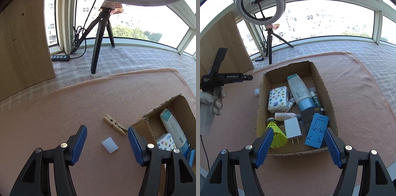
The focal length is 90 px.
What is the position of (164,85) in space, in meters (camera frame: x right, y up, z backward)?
(0.241, 0.050, -0.272)

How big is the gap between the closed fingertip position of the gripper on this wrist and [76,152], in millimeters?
64

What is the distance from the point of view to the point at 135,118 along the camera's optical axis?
203 mm

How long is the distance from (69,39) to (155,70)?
33.3 centimetres

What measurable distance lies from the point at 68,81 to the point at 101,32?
159 millimetres

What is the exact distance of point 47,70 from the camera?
223 millimetres

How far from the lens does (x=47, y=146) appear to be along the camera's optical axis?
0.156 meters

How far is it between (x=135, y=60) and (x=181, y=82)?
0.261 metres

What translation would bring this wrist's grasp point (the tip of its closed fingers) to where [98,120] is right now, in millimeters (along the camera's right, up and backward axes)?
(-12, -7, -67)

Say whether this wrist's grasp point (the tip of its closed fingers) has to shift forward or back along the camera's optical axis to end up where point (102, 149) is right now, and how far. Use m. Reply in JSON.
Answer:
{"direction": "forward", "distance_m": 0.037}

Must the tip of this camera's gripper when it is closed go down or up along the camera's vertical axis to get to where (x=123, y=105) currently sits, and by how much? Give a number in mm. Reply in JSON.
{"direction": "up", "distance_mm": 24}

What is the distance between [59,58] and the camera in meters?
0.279

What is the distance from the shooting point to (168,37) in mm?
413

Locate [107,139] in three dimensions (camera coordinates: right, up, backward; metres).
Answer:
(0.018, -0.081, -0.166)

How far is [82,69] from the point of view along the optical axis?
27.1 centimetres

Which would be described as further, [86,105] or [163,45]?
[163,45]

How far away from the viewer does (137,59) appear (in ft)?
1.088

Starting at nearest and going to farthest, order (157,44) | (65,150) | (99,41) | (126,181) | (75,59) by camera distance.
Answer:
(65,150) < (126,181) < (99,41) < (75,59) < (157,44)

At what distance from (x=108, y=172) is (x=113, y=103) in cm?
15.6

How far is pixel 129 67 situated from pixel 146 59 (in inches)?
5.10

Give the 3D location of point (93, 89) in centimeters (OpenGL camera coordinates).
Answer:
(-1.2, 2.1, -23.3)

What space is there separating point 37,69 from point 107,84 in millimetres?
198

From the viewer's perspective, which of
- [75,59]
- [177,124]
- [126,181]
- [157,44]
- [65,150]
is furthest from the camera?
[157,44]

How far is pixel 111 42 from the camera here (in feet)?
1.071

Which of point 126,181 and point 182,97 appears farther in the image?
point 182,97

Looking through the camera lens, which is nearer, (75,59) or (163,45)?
(75,59)

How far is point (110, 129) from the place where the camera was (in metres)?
0.186
